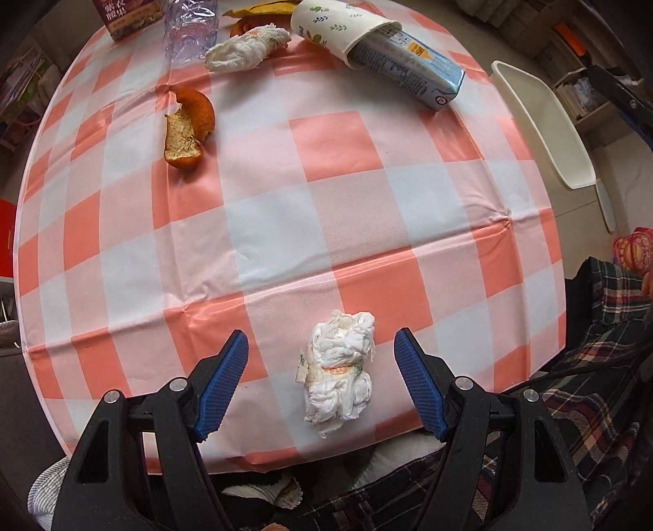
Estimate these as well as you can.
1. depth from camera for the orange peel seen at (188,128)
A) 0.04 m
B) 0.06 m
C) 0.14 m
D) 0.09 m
C
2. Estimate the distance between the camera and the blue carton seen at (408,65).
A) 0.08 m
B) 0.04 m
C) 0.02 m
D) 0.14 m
D
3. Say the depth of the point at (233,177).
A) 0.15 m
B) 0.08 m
A
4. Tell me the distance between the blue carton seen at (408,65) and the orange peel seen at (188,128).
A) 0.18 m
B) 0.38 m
A
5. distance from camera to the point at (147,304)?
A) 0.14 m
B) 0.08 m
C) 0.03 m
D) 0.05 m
A
